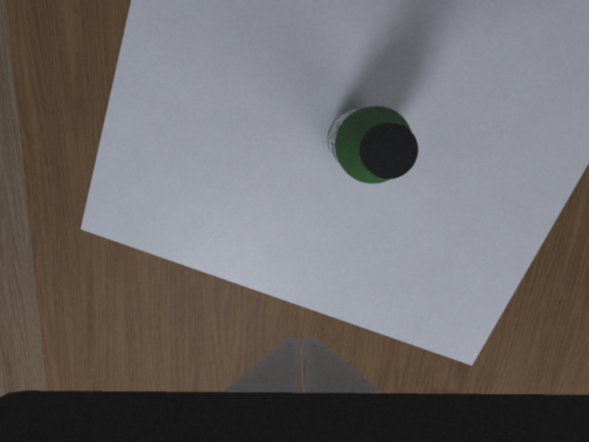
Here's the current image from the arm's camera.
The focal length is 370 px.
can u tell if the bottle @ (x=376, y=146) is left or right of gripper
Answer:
Right.
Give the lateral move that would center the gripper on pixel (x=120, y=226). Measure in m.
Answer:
Left: 0.188 metres.
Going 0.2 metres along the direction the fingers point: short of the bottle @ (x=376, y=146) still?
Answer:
No.
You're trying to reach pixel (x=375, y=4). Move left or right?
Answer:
Right.
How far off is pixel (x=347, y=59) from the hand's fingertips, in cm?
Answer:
Roughly 29.0 centimetres.
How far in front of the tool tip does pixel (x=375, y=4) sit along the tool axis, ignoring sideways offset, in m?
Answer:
Roughly 0.256 metres.
